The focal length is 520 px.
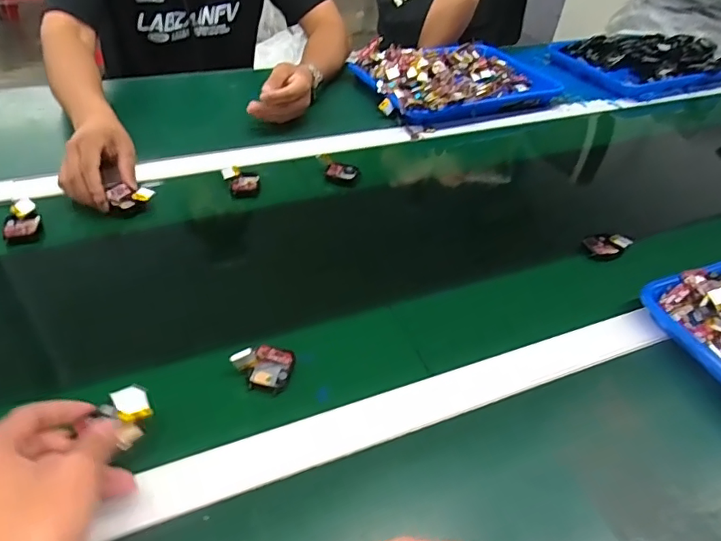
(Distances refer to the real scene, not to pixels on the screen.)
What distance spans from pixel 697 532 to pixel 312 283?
135.6 cm

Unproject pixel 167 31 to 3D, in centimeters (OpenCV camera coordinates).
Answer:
(-36.9, -45.5, 96.5)

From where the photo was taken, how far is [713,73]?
108.1cm

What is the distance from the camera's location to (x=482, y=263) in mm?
1664

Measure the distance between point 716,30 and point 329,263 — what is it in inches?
44.52

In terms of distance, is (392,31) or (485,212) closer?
(392,31)

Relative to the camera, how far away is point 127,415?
0.369 meters

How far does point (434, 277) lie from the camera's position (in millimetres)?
1698

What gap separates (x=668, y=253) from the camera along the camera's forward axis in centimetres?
91.8

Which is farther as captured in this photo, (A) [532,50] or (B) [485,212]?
(B) [485,212]

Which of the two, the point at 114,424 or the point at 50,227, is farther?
the point at 50,227

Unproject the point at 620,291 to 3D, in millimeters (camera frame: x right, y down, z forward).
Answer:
(297, 25, 605)

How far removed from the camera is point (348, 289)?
172.2cm

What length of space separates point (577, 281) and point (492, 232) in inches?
39.11

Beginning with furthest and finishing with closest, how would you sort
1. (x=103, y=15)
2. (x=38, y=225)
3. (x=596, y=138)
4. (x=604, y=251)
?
(x=596, y=138)
(x=103, y=15)
(x=604, y=251)
(x=38, y=225)

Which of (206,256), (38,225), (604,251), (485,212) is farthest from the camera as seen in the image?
(485,212)

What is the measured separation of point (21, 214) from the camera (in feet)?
1.861

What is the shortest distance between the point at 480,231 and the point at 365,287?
16.09 inches

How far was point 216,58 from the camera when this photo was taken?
40.67 inches

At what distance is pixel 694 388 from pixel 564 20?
2.290 metres

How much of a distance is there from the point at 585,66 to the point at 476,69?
0.790ft

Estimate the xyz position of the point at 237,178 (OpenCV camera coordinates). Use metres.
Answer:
(-0.162, -0.121, 0.667)

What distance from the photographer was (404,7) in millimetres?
1052
